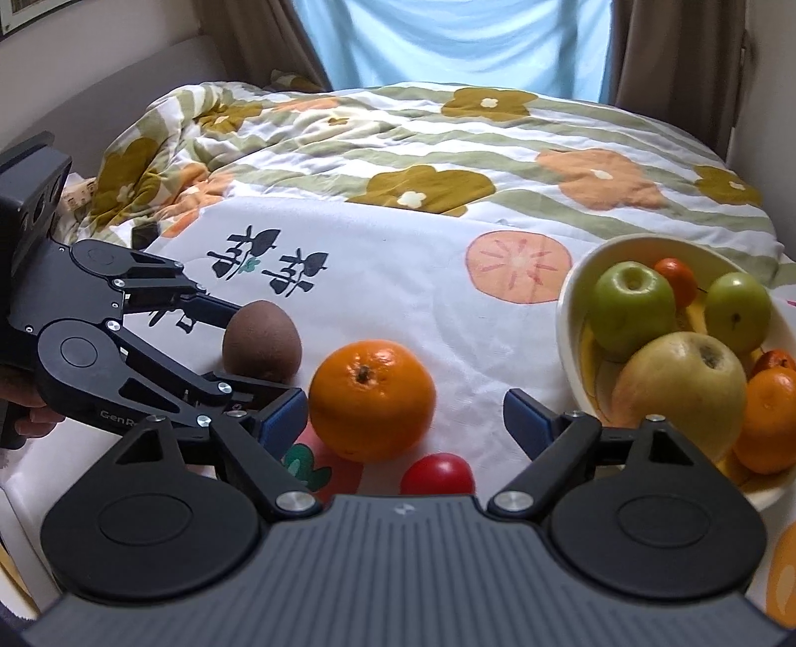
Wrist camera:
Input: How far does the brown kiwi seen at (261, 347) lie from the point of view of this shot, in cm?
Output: 19.6
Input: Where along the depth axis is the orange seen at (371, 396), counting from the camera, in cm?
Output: 15.3
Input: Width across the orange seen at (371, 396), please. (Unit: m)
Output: 0.059
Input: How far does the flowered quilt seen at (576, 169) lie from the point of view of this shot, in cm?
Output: 68.3
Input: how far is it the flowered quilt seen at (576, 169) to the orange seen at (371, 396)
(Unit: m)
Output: 0.727
